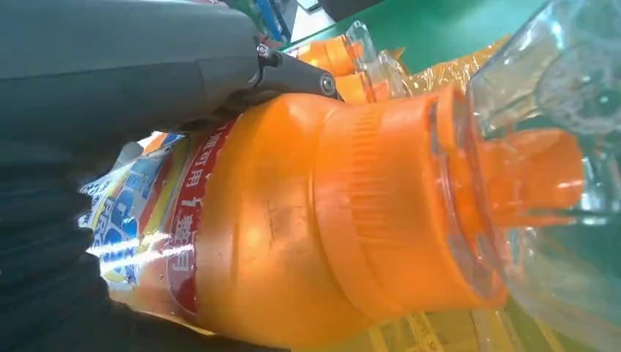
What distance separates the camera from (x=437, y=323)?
17.2 cm

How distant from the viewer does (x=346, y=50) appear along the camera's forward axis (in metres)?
0.39

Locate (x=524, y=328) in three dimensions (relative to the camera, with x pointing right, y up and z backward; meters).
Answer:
(0.105, -0.075, -0.155)

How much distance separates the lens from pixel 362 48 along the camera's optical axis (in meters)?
0.40

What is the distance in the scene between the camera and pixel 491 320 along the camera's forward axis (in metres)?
0.16

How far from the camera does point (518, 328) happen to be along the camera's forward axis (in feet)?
0.51

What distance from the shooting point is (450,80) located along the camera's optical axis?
33.8cm

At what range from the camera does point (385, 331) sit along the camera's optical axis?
181 mm

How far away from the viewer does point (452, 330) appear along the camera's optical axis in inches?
6.55

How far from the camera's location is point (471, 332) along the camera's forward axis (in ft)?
0.53
